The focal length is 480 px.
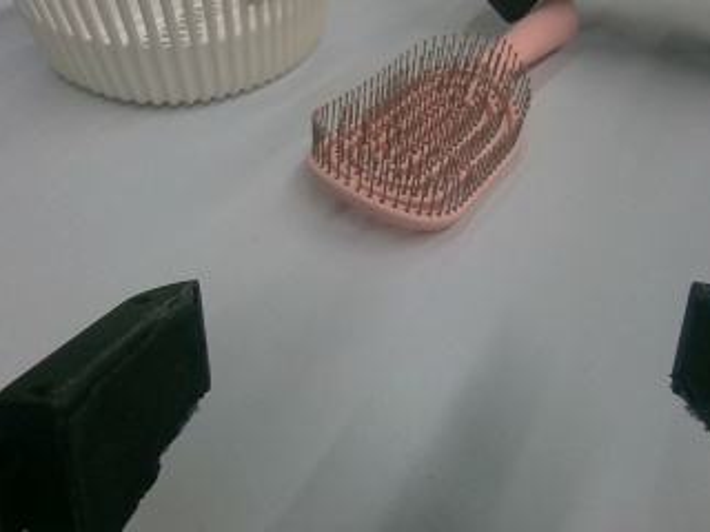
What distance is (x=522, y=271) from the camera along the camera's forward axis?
0.615 feet

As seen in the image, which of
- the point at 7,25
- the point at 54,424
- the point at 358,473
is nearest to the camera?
the point at 54,424

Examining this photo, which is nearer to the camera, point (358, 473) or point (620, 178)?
point (358, 473)

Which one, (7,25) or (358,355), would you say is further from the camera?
(7,25)

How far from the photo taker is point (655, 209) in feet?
0.71

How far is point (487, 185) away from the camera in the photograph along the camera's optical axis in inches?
8.12

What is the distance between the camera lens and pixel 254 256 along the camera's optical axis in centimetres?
18.6

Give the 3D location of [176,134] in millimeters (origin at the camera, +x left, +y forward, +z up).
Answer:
(80, 226, 60)

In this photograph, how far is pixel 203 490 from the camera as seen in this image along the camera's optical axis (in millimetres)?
134

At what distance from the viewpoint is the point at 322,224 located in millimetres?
197

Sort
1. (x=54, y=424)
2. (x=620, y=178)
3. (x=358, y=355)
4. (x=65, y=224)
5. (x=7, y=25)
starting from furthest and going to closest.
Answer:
(x=7, y=25), (x=620, y=178), (x=65, y=224), (x=358, y=355), (x=54, y=424)

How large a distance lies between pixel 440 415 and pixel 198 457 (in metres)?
0.07

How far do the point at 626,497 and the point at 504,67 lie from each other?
21.3 centimetres

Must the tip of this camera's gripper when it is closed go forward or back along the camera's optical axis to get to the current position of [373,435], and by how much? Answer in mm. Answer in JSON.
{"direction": "forward", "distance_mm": 33}

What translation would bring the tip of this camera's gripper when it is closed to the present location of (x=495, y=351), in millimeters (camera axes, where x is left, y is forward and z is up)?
(-30, 52, -22)

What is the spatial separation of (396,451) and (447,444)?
16mm

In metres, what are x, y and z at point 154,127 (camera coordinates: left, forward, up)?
(0.091, 0.228, 0.063)

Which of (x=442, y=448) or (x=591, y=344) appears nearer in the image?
(x=442, y=448)

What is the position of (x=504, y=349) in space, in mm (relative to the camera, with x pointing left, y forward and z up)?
(-53, 165, -29)

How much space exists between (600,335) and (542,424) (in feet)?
0.15

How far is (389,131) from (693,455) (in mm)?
168

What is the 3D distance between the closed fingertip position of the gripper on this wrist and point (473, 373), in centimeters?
5.9

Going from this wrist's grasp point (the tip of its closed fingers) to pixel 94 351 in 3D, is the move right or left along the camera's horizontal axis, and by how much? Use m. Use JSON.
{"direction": "left", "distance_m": 0.055}

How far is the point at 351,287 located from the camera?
179mm

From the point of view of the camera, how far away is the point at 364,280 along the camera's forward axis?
0.18 metres

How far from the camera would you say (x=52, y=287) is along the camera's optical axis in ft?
0.56

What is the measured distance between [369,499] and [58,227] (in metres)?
0.15
